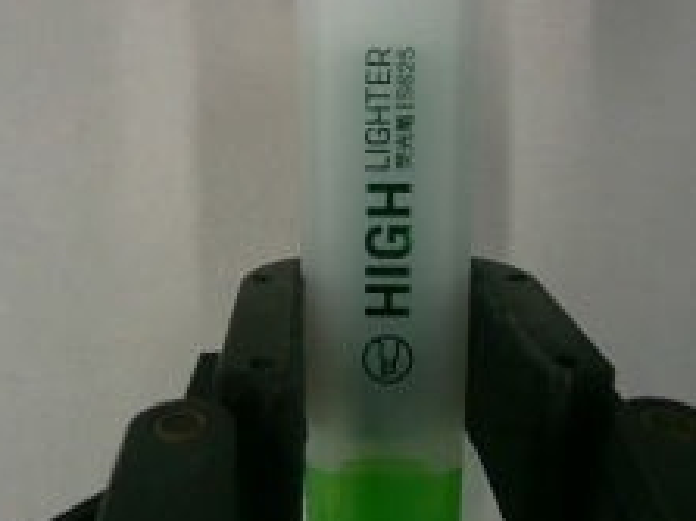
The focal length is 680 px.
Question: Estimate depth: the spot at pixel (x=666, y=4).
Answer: ~14.1 centimeters

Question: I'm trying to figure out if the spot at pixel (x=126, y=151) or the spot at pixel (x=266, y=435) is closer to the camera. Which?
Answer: the spot at pixel (x=266, y=435)

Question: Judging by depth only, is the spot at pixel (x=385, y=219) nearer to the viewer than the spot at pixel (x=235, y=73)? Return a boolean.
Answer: true

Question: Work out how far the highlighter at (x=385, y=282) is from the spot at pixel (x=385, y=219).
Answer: ~0.8 centimeters

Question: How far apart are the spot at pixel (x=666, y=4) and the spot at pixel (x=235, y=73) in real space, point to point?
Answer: ~9.0 centimeters

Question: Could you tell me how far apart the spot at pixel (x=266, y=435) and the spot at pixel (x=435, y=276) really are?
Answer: ~2.8 centimeters

